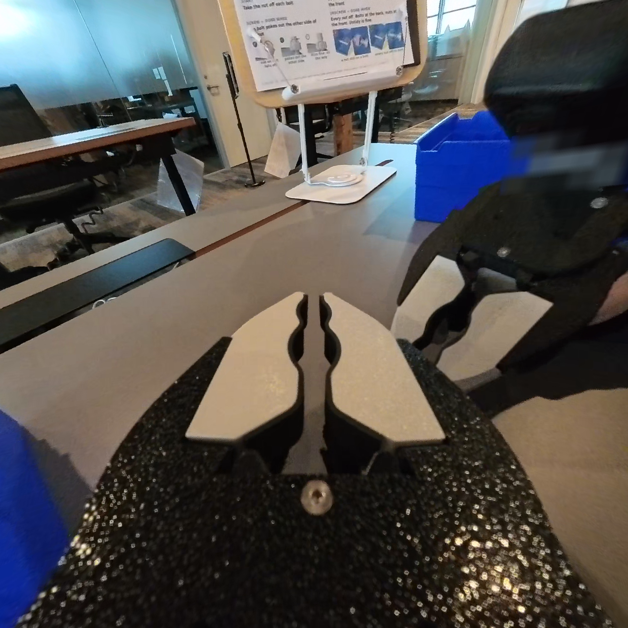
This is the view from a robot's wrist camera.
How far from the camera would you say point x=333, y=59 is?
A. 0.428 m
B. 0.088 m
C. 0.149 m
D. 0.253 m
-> A
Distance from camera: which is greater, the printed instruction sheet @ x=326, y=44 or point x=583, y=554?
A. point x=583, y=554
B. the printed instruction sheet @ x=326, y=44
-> B
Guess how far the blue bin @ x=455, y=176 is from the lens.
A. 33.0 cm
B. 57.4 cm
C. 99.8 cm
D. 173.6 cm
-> A
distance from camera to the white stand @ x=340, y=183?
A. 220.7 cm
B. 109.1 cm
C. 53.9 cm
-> C
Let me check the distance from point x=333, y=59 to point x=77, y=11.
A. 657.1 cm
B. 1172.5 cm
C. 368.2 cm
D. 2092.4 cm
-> C
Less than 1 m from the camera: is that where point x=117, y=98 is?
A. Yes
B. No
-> B
